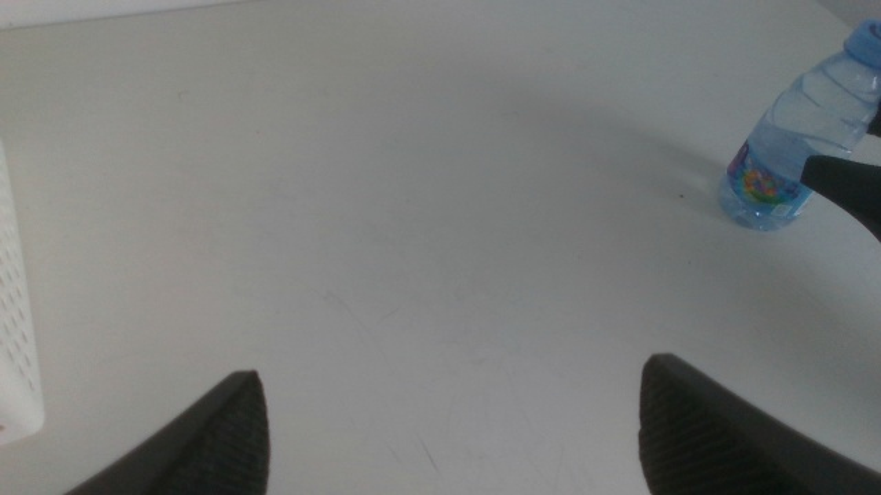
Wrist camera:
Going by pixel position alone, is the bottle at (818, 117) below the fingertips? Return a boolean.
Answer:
false
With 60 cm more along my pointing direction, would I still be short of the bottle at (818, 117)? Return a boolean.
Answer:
false
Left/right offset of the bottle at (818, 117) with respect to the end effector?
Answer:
right by 24.2 cm
